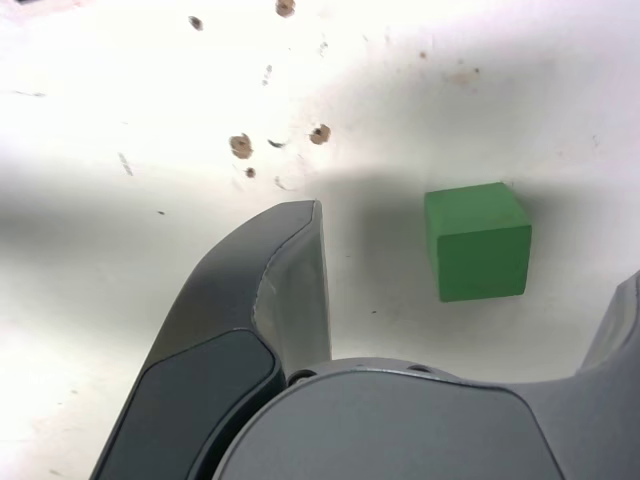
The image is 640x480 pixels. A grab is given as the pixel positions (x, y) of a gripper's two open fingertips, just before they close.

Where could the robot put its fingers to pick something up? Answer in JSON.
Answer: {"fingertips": [[388, 231], [547, 230]]}

